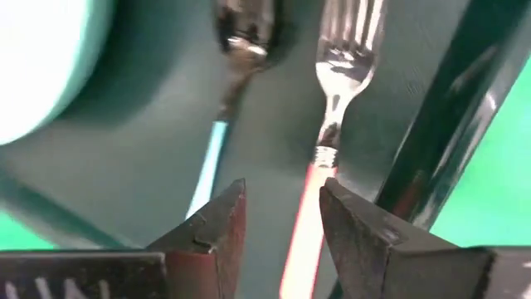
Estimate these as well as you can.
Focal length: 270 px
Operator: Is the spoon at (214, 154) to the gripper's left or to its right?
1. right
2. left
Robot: 2
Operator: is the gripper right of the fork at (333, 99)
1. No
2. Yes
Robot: 1
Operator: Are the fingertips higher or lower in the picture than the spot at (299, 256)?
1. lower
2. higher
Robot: 2
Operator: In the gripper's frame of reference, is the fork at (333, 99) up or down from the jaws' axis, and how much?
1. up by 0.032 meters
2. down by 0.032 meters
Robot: 1
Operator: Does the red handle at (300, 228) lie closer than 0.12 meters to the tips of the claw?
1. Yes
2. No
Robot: 1
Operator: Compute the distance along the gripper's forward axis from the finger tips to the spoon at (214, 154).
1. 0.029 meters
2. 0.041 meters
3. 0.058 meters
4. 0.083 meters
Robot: 3
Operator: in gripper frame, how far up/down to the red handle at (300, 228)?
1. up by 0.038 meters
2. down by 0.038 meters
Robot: 2
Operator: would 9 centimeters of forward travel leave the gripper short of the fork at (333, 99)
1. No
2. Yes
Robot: 1
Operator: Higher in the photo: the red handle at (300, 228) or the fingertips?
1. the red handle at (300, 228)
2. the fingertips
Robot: 2
